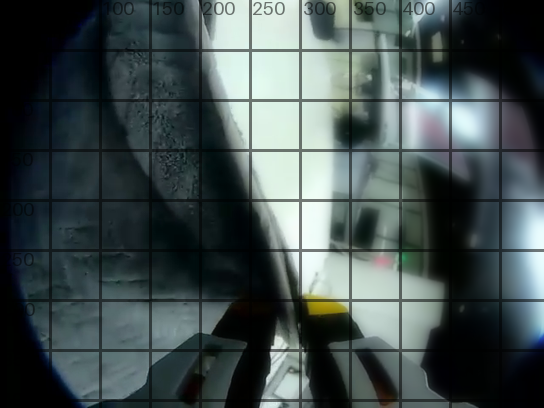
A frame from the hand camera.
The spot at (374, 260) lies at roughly 2.30 meters from the camera.
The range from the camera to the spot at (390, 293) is 2.03 meters.
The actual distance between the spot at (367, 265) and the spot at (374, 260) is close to 0.13 meters.
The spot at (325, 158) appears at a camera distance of 0.39 meters.
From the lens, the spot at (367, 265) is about 2.35 meters away.
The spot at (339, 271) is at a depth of 2.39 meters.
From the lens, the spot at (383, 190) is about 3.87 meters away.
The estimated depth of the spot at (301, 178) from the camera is 0.29 meters.
